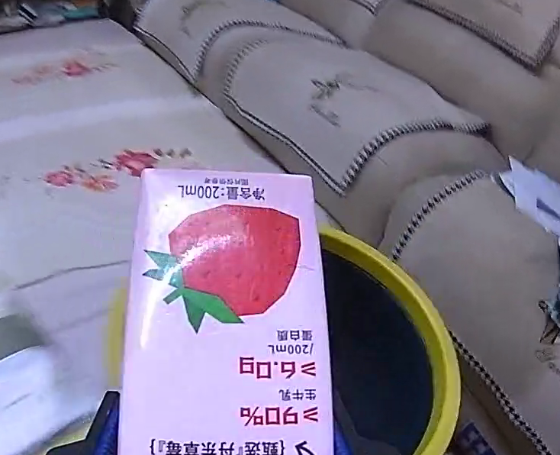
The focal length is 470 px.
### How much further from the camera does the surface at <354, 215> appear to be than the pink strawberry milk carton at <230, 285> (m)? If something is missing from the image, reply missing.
0.985

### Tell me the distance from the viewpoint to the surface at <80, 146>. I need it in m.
1.225

